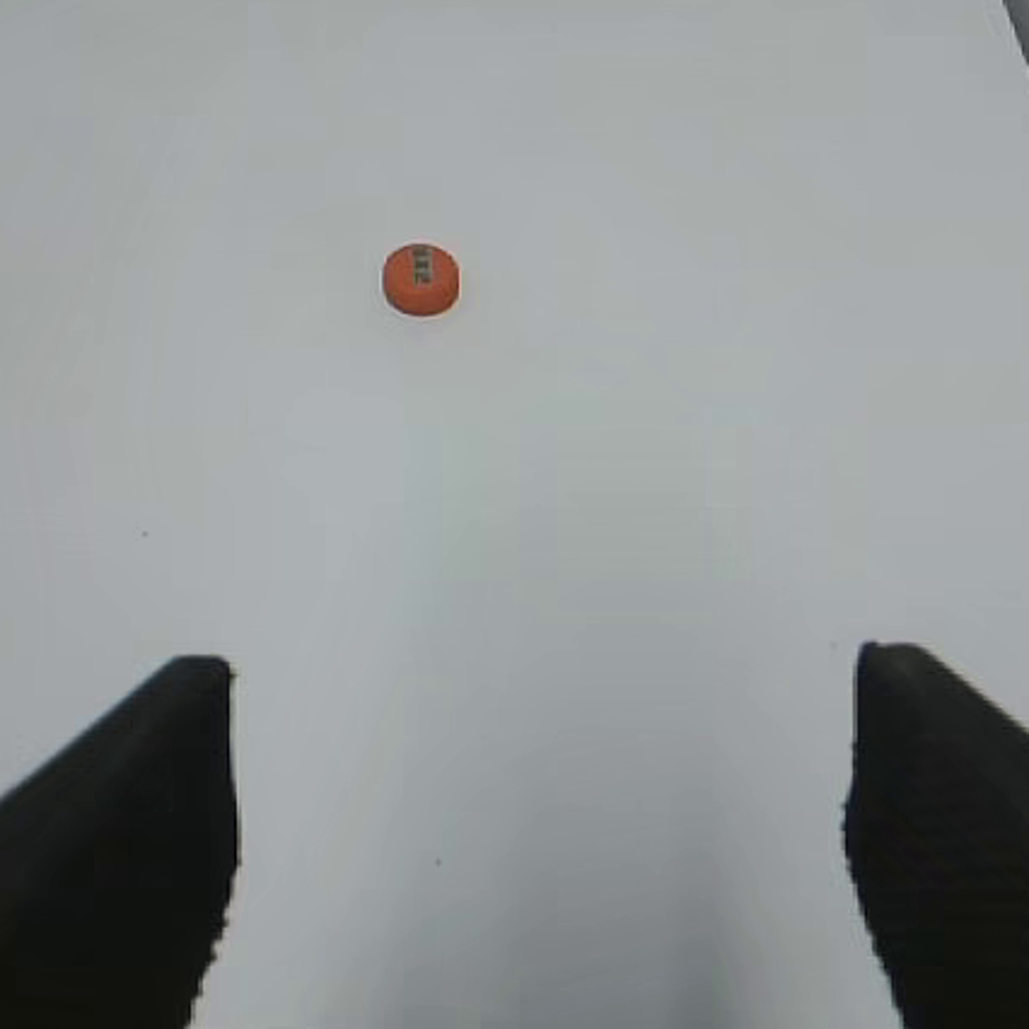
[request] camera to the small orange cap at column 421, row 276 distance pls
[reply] around 44.4 cm
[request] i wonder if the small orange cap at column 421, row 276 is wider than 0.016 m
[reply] yes
